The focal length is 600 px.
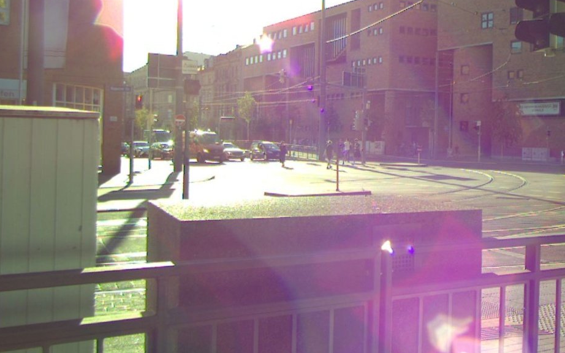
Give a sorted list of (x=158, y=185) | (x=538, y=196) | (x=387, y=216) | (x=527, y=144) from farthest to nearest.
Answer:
(x=527, y=144) > (x=158, y=185) > (x=538, y=196) > (x=387, y=216)

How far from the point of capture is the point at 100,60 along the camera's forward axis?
27435 mm

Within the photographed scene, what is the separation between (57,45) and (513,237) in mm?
18049

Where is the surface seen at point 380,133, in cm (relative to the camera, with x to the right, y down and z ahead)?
(1273, -529, 7661)

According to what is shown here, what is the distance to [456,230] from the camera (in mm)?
10214

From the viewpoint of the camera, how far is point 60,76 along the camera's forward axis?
2691cm

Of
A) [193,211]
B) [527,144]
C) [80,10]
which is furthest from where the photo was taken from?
[527,144]

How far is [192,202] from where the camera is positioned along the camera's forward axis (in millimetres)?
13947

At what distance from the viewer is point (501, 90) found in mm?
67014

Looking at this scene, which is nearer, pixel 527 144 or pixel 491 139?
pixel 527 144

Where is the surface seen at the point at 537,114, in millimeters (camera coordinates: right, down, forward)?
(27742, -6374, 63323)

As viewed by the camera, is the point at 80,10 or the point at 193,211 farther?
the point at 80,10

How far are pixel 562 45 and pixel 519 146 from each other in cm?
6490

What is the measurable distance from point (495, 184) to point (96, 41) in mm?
18113

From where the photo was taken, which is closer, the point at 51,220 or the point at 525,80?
the point at 51,220

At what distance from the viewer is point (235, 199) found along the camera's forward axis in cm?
1460

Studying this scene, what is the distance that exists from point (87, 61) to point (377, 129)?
53135 millimetres

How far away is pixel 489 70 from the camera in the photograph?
223ft

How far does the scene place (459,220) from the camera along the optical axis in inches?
446

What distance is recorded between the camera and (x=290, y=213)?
12.2 meters

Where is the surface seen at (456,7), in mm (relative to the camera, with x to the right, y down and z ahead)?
(21468, -19983, 71777)

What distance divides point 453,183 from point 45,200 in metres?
13.1

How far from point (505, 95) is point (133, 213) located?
2185 inches
